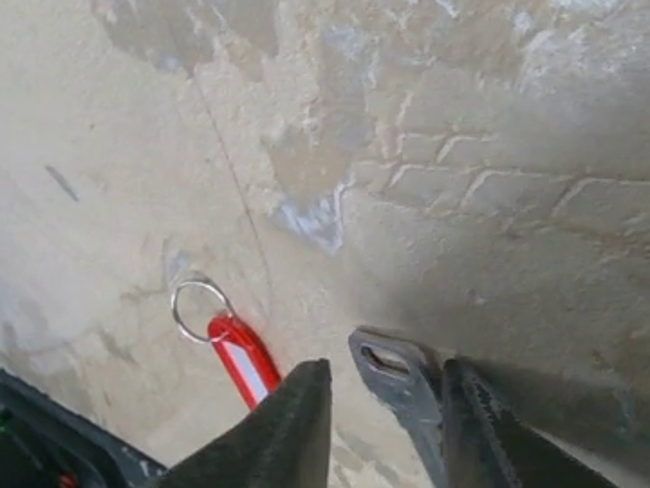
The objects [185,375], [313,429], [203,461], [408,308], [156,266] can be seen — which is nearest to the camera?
[203,461]

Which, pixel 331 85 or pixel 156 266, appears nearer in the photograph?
pixel 331 85

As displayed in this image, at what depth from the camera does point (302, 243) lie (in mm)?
162

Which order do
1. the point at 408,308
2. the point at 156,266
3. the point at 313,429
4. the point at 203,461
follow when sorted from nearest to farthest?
the point at 203,461 → the point at 313,429 → the point at 408,308 → the point at 156,266

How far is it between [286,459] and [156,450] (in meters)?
0.257

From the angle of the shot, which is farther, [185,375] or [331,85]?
[185,375]

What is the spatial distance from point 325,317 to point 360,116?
5.7 cm

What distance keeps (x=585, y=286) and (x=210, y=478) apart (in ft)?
0.197

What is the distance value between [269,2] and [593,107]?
0.058 metres

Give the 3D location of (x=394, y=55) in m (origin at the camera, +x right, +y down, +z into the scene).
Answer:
(0.010, -0.028, 0.116)

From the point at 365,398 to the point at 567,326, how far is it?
0.069 meters

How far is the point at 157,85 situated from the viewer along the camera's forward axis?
16.9 centimetres

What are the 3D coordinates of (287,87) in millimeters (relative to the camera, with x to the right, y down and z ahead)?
(-6, -27, 138)

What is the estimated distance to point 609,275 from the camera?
109 mm

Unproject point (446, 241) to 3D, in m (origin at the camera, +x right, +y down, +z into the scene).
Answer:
(0.020, 0.000, 0.130)

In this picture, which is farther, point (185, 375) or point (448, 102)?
point (185, 375)

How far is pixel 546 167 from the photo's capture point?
107 mm

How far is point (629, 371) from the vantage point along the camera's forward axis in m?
0.116

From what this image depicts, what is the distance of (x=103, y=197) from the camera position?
22.2cm

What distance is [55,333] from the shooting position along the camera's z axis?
0.344 meters

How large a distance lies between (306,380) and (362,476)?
84 mm

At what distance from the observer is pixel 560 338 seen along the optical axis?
0.401 feet

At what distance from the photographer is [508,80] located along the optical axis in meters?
0.104
